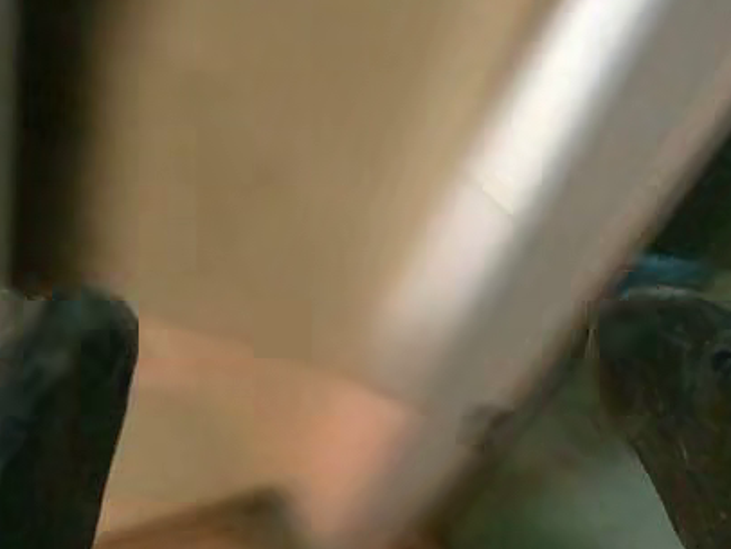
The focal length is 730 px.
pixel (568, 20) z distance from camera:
23 in.
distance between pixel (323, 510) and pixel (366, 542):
3 in.
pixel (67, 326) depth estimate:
3 in.
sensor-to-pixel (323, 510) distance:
36 in.
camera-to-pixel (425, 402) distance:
31 in.
